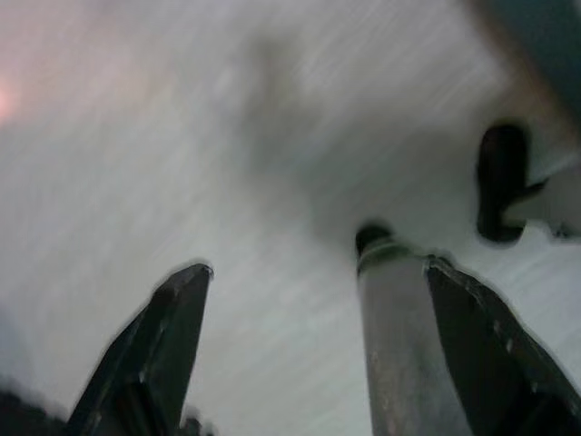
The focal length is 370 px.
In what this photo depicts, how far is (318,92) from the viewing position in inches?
22.82

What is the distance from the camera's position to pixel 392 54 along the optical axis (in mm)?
548

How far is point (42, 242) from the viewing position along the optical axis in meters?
0.766

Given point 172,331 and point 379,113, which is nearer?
point 172,331

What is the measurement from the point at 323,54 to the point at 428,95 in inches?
6.67

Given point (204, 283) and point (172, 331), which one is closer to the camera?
point (172, 331)

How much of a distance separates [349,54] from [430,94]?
137 mm

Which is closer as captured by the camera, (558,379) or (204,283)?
(558,379)

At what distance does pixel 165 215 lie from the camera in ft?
2.199

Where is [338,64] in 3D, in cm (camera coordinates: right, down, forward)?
(6.8, -23.3, 56.4)

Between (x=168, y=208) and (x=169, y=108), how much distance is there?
0.572ft

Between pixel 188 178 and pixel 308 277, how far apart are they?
0.274m

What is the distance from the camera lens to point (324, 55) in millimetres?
565

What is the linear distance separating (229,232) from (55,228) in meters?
0.381

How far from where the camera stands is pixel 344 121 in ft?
1.905

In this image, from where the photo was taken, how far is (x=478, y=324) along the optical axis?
0.267ft

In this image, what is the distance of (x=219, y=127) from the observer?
625mm

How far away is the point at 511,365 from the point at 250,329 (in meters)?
0.664

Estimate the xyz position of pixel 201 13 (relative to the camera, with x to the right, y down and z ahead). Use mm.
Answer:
(-151, -334, 602)

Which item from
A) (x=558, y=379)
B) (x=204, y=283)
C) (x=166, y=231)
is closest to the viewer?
(x=558, y=379)

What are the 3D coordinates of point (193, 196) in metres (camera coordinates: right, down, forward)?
(-0.176, -0.037, 0.654)

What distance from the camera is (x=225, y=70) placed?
605mm

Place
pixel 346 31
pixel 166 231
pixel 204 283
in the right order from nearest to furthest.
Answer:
pixel 204 283
pixel 346 31
pixel 166 231
